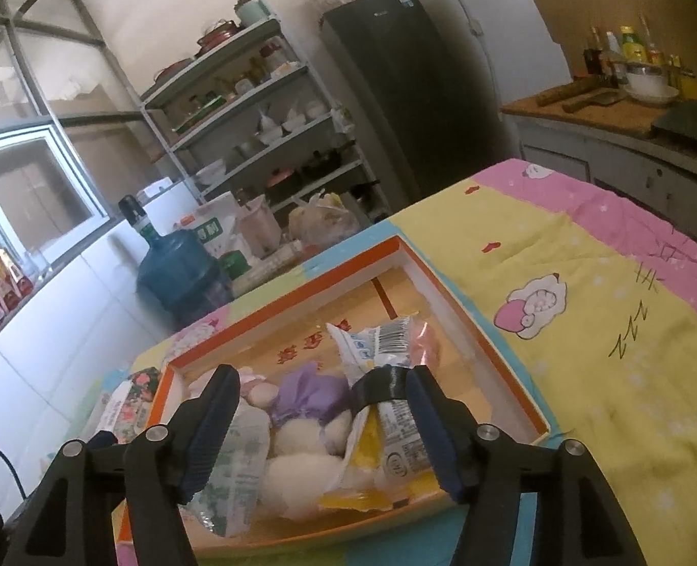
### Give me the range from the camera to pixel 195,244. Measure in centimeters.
95.7 cm.

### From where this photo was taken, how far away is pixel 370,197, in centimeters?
194.9 cm.

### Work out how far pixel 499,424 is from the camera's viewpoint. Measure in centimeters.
14.3 cm.

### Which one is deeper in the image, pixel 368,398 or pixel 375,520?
Pixel 368,398.

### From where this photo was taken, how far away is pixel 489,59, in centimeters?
131.1 cm.

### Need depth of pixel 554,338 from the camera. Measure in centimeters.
16.4 cm.

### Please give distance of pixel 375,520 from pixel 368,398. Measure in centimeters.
6.0 cm.

